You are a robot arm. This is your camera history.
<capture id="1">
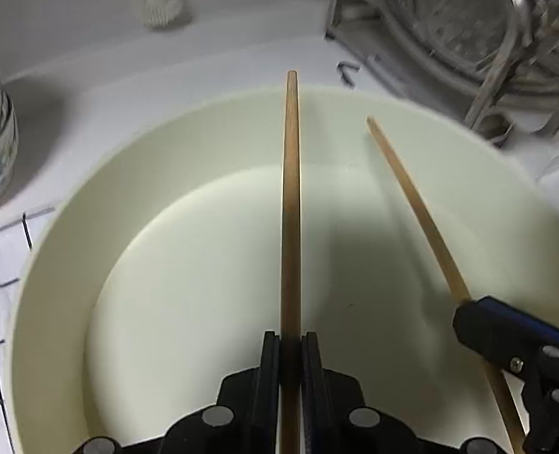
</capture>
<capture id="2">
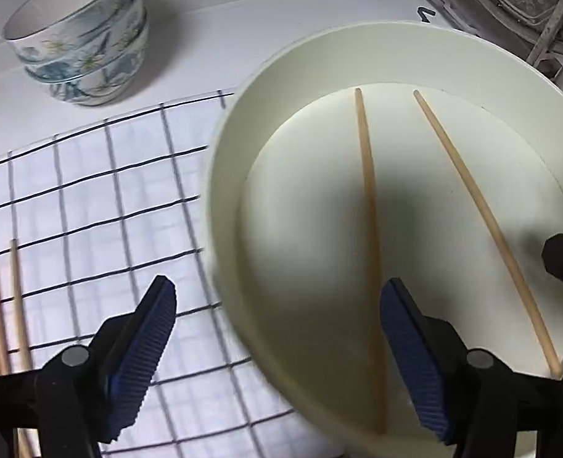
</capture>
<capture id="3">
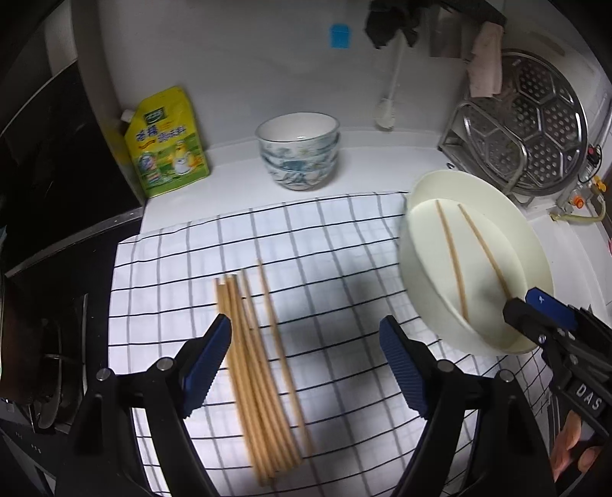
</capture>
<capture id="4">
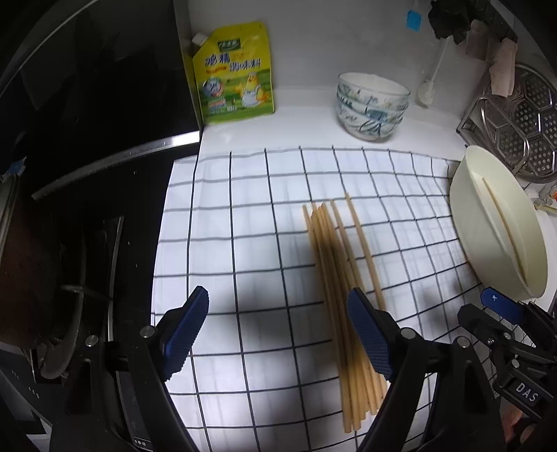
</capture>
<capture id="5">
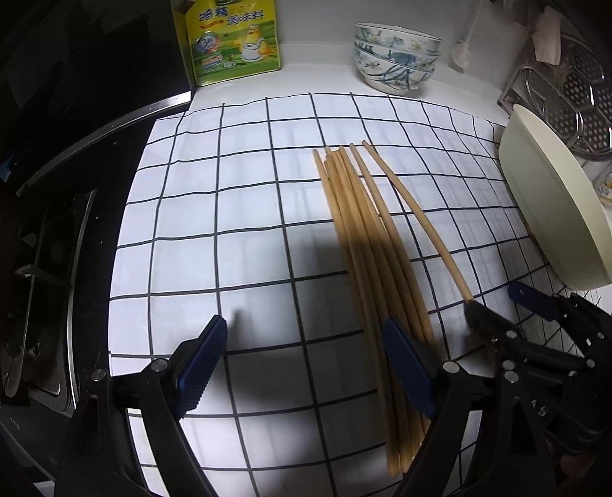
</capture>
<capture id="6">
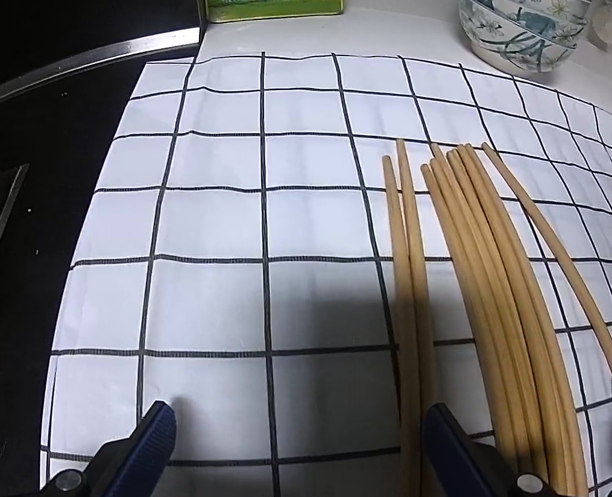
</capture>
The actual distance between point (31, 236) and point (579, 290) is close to 11.7 in.
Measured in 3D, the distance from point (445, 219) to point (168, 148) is 5.7 in.
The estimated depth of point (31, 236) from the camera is 6.4 in.
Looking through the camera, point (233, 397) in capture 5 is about 4.5 in away.
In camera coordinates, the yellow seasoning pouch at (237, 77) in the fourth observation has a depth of 10.9 in.
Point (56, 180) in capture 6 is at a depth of 7.2 in.
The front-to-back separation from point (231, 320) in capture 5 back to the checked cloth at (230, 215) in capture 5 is 1.1 in.
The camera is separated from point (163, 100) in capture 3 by 10.3 in.
